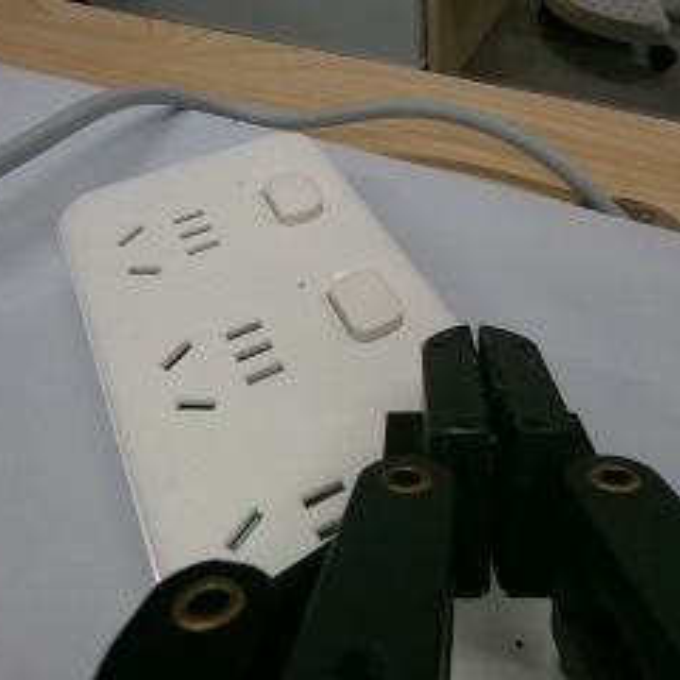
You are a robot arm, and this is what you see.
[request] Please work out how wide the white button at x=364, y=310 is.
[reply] The white button at x=364, y=310 has a width of 1.2 centimeters.
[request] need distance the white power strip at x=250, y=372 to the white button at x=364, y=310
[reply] The distance of the white power strip at x=250, y=372 from the white button at x=364, y=310 is about 2.6 centimeters.
